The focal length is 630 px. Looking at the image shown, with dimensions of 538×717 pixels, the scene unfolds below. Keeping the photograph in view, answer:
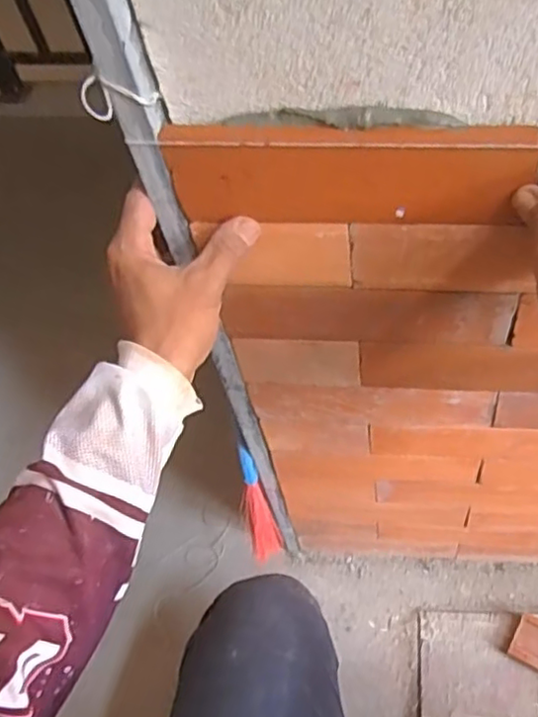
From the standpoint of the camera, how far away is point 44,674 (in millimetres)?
379

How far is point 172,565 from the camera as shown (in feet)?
3.113

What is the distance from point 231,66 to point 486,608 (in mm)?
752

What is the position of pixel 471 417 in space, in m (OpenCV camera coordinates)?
(0.198, 0.059, 0.586)

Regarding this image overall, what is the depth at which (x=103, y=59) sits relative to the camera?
14.84 inches

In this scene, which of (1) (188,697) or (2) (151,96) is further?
(1) (188,697)

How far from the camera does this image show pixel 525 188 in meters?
0.379

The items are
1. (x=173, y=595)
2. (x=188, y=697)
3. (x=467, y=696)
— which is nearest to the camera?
(x=188, y=697)

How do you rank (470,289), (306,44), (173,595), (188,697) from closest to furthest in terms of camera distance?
1. (306,44)
2. (470,289)
3. (188,697)
4. (173,595)

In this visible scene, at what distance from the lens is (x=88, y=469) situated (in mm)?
397

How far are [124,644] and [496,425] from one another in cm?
61.6

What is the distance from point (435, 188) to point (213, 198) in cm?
14.5

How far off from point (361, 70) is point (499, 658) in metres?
0.739

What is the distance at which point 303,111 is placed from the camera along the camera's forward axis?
398mm

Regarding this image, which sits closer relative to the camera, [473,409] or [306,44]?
[306,44]

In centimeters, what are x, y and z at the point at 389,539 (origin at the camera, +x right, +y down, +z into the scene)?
(17.3, 25.9, 85.9)

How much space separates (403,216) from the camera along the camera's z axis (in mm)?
419

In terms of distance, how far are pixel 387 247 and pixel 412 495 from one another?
1.314 ft

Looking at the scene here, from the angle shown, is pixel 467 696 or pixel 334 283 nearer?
pixel 334 283

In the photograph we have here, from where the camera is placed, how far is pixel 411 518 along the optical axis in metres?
0.797

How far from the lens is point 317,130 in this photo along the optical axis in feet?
1.302

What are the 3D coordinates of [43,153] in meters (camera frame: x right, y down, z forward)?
(-0.477, -0.437, 1.559)

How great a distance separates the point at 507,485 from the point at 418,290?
0.324 metres
